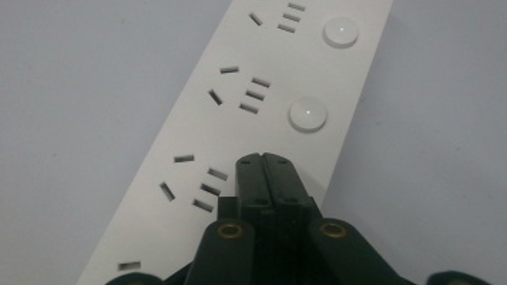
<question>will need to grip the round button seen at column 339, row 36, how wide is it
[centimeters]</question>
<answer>1.4 cm.</answer>
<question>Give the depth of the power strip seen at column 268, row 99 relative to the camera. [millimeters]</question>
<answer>123 mm.</answer>
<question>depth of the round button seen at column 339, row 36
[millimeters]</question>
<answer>130 mm.</answer>
